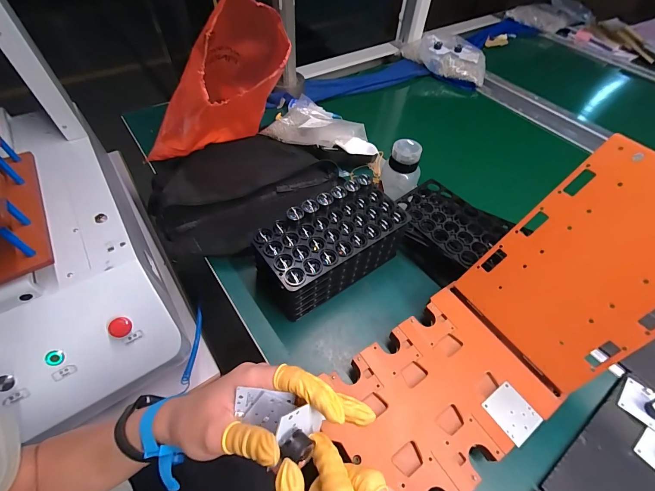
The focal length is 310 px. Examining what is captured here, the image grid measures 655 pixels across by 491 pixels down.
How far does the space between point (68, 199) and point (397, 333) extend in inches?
24.26

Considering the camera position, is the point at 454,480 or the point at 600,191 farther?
the point at 600,191

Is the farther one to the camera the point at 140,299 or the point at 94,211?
the point at 94,211

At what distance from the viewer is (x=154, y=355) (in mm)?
491

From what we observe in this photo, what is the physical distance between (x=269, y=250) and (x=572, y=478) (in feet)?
1.33

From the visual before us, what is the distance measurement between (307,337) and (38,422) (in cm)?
39.6

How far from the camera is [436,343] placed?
14.60 inches

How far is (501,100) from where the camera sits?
79.3 centimetres

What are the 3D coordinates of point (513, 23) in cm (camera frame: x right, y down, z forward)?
(64.6, -77.2, 107.6)

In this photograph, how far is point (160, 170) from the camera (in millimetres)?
559

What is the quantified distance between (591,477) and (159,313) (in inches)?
22.91

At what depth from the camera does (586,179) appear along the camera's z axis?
13.20 inches

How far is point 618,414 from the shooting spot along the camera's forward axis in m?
0.36

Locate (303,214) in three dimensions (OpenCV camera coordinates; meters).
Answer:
(-0.031, -0.039, 0.395)

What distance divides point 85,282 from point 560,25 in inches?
60.12

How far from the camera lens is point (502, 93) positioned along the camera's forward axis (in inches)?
31.87

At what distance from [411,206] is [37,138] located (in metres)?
0.78

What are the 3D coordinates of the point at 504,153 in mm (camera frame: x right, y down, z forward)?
(532, -278, 928)

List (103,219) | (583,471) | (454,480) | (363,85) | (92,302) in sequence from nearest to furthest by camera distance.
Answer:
(454,480), (583,471), (92,302), (103,219), (363,85)

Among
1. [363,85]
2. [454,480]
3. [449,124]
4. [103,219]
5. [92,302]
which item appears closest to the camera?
[454,480]

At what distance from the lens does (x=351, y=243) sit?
386 millimetres

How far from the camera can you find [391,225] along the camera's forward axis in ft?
1.34

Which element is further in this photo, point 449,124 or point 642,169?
point 449,124
